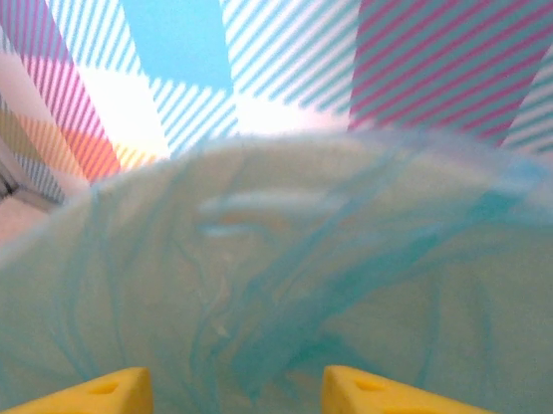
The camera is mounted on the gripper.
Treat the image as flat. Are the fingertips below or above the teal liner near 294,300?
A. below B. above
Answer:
A
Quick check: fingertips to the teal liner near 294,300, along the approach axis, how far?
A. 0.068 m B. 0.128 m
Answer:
B
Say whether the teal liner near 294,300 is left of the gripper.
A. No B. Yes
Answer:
A
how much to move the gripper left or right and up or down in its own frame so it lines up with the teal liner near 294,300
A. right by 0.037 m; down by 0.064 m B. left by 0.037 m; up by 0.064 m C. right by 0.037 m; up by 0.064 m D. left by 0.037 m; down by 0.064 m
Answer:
A
